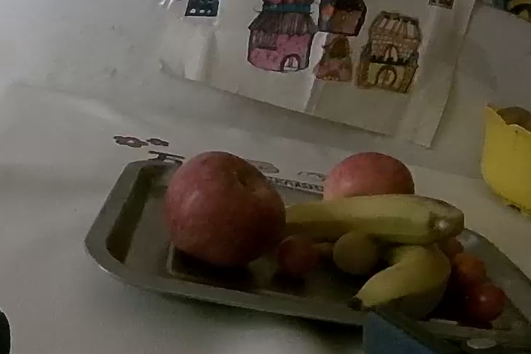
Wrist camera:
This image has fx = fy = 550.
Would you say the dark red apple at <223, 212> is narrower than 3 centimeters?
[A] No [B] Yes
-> A
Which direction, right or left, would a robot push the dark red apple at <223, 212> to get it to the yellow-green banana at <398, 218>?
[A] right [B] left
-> A
